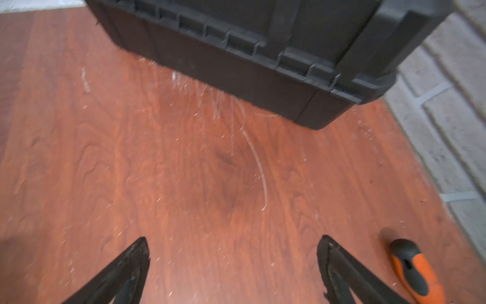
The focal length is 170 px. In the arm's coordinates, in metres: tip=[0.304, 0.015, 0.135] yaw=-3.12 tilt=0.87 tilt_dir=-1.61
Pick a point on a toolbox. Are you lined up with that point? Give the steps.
Toolbox: at (307, 58)
Spot straight below the gripper: (229, 236)
Offset right in the image ≈ 0.069 m
Offset up in the image ≈ 0.152 m
Image right, in the arm's axes = (cos(yaw), sin(yaw)) = (cos(-3.12), sin(-3.12)) = (-1.000, -0.022)
Image up, in the arm's axes = (-sin(yaw), cos(yaw)) = (0.022, -1.000)
Move = offset right · image right + offset up · image up = 0.069 · (-1.000, -0.022) + 0.152 · (0.022, -1.000) = (-0.066, -0.154) m
Target = tip + move = (0.304, 0.015) + (-0.066, -0.154) = (0.238, -0.139) m
Distance to move = √((-0.066)² + (-0.154)²) = 0.168 m
Lined up (within 0.02 m)? 0.168 ≥ 0.02, so no
